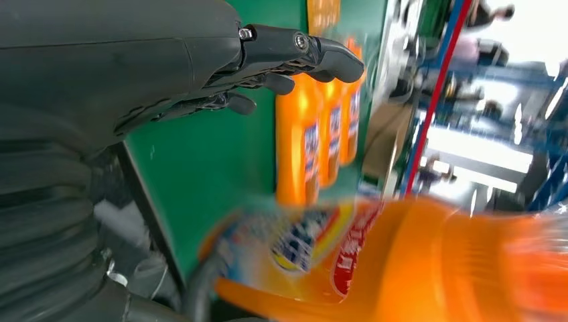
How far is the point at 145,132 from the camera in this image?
27.9cm
